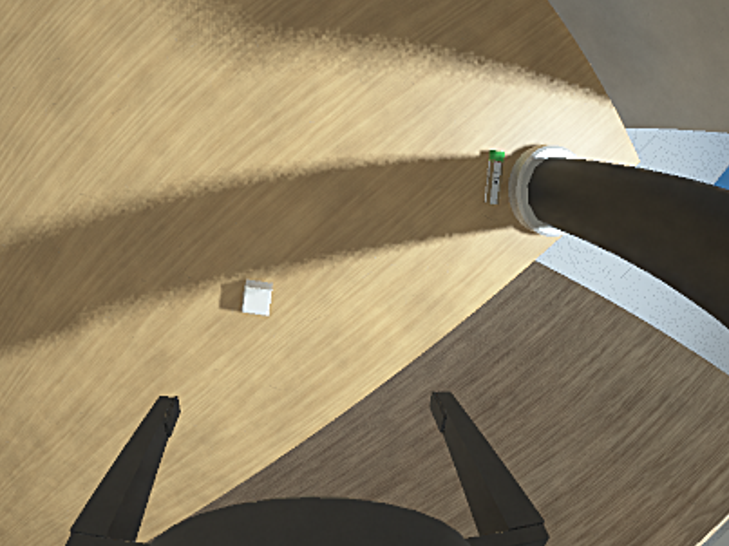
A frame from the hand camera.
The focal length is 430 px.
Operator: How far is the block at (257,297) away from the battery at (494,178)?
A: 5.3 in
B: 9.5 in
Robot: B
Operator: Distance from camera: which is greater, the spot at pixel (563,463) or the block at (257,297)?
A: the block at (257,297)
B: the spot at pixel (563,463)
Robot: B
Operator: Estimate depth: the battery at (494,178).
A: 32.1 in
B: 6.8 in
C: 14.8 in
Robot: C
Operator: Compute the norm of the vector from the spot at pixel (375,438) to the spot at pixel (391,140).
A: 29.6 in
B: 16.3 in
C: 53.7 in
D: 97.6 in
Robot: A
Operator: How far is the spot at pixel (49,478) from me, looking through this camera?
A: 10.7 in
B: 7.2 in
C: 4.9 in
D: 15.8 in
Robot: D
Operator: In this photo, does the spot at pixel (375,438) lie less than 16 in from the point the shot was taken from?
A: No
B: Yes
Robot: A
